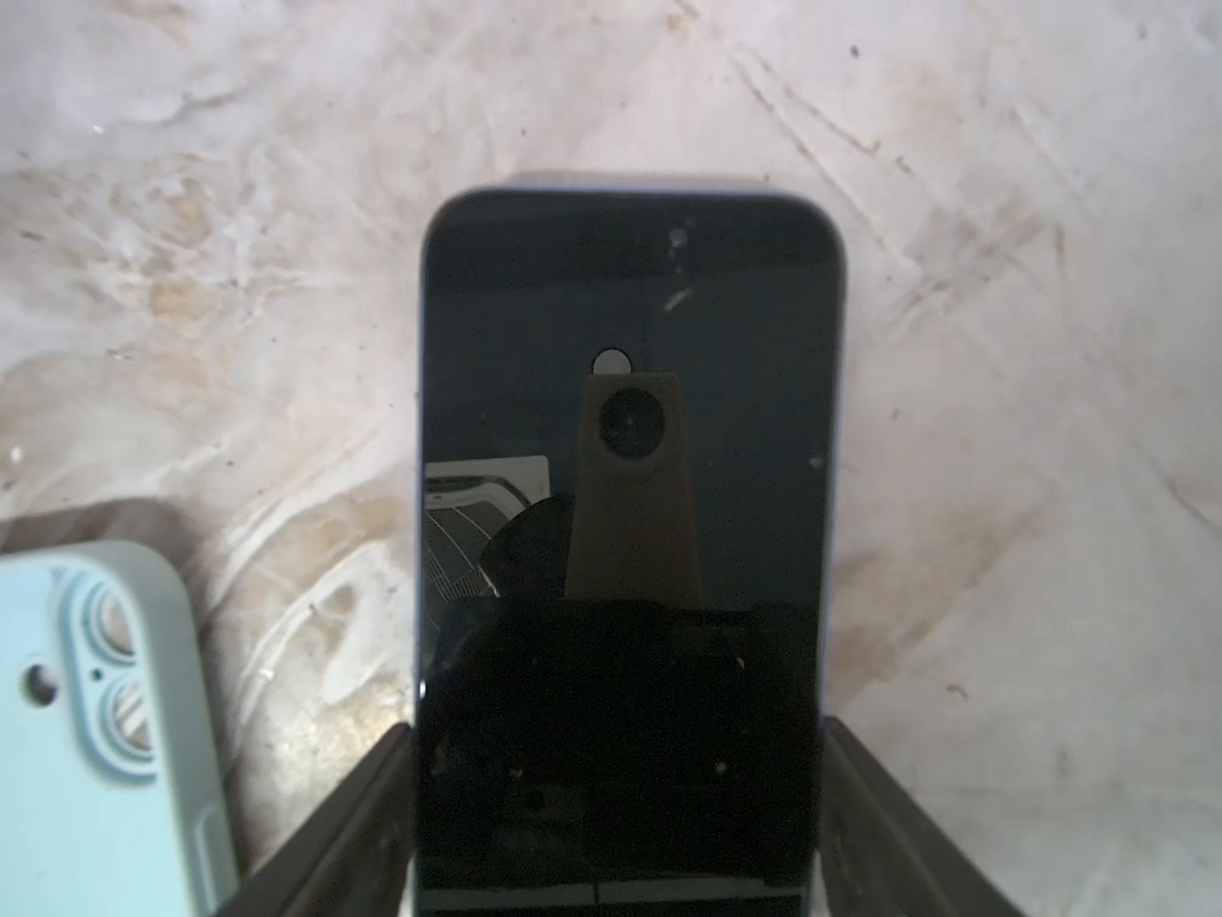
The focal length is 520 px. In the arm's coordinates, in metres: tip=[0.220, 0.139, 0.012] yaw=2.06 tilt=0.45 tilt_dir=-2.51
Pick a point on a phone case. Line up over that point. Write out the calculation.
Phone case: at (58, 794)
Where the gripper would land: (611, 748)
Error right in the picture: about -0.108 m
Error up in the picture: about -0.012 m
Picture right, in the arm's axes = (cos(yaw), sin(yaw)) = (cos(2.06), sin(2.06)) = (-0.470, 0.883)
Picture up, in the arm's axes = (-sin(yaw), cos(yaw)) = (-0.883, -0.470)
Move = error right * picture right + error up * picture up = -0.108 * (-0.470, 0.883) + (-0.012) * (-0.883, -0.470) = (0.061, -0.090) m
Target = tip + move = (0.220, 0.139) + (0.061, -0.090) = (0.281, 0.049) m
Length of the move = sqrt(0.061^2 + (-0.090)^2) = 0.109 m
Lined up to begin with (within 0.02 m)? 0.109 >= 0.02, so no
